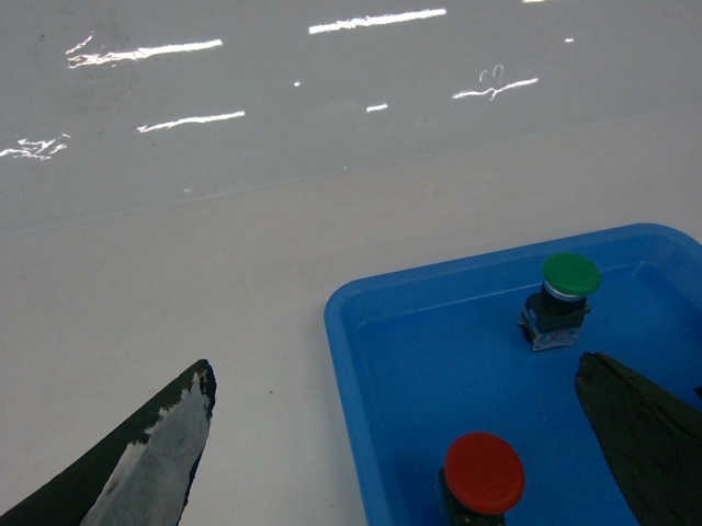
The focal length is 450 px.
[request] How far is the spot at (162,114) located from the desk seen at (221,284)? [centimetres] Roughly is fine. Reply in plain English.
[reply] I'd say 21 cm.
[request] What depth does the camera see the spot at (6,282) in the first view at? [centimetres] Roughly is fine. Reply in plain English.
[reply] It's about 44 cm away.
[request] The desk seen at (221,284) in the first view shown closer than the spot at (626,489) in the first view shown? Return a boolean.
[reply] false
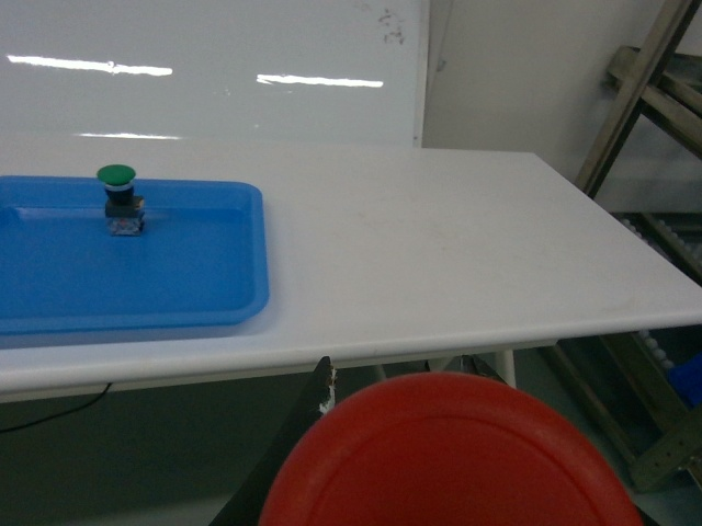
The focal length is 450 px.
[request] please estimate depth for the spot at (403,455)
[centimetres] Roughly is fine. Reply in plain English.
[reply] It's about 7 cm away.
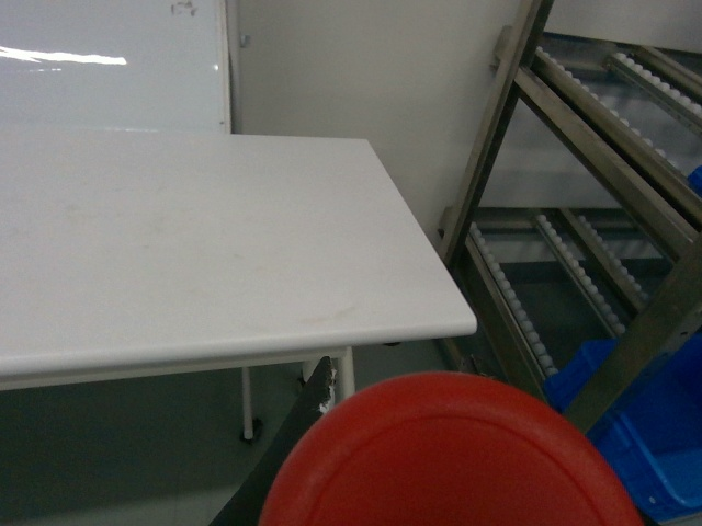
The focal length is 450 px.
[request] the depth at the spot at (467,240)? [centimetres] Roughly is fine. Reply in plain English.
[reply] It's 135 cm away.
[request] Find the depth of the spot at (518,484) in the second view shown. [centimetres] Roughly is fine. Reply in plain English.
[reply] It's roughly 7 cm from the lens.
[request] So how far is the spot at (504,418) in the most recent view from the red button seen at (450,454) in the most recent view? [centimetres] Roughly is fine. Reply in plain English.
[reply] Looks like 1 cm.
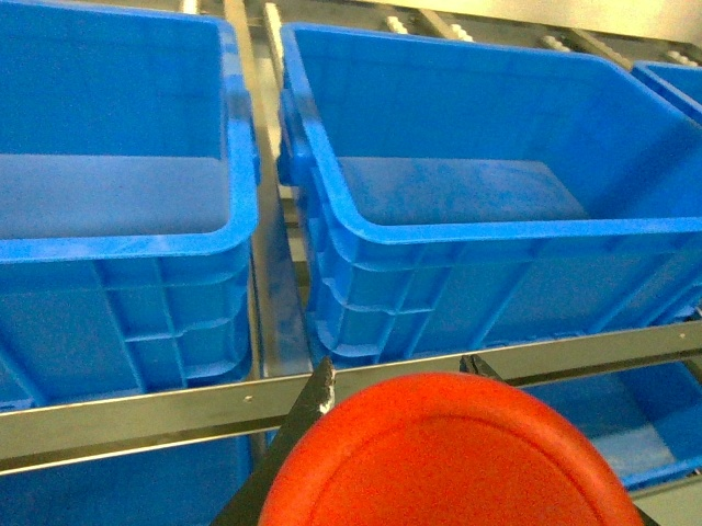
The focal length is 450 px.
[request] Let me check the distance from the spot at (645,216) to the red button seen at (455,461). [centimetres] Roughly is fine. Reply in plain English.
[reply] They're about 56 cm apart.
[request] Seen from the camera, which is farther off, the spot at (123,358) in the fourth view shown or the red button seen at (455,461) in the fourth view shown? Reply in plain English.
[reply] It's the spot at (123,358) in the fourth view shown.
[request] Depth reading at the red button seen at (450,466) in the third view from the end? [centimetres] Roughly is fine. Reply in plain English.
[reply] The red button seen at (450,466) in the third view from the end sits about 7 cm away.
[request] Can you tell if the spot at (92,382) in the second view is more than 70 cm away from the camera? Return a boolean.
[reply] false
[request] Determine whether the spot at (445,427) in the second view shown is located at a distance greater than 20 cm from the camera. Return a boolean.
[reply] false
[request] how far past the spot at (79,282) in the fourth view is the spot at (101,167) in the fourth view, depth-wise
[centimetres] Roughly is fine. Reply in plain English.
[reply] 26 cm.
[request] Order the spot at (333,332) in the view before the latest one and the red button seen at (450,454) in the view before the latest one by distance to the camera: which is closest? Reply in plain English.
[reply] The closer one is the red button seen at (450,454) in the view before the latest one.
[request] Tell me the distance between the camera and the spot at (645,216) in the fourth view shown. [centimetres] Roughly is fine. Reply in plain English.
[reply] The spot at (645,216) in the fourth view shown sits about 52 cm away.
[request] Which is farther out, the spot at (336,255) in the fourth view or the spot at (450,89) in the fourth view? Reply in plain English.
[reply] The spot at (450,89) in the fourth view sits farther back.
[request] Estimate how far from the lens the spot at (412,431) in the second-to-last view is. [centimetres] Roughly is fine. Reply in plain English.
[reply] Somewhere near 7 cm.
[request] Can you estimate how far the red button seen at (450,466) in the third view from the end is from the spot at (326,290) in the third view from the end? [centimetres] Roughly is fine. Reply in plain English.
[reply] roughly 43 cm
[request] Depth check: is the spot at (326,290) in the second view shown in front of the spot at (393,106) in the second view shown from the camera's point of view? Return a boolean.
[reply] true
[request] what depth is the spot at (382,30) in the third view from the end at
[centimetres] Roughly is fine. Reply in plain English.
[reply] Its depth is about 79 cm.
